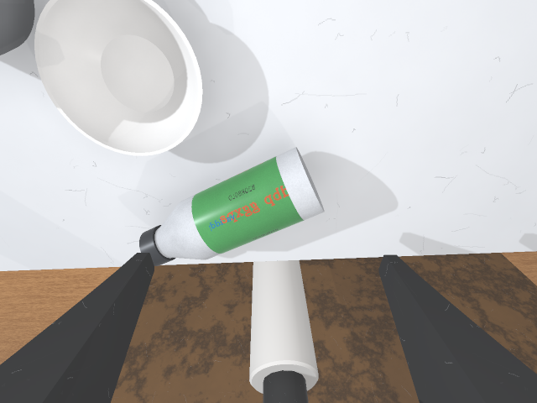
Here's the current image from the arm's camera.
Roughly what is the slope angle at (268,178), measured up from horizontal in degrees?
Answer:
57 degrees.
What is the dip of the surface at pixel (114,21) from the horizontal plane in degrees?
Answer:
39 degrees.
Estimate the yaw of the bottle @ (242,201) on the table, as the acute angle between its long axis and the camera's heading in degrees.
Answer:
66 degrees.
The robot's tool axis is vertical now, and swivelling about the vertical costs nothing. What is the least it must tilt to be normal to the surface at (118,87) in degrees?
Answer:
0 degrees.
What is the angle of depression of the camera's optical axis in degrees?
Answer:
58 degrees.
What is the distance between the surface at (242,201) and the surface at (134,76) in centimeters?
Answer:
10.5 centimetres.
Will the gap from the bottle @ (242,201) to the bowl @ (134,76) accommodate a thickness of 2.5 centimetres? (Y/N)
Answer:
Y.
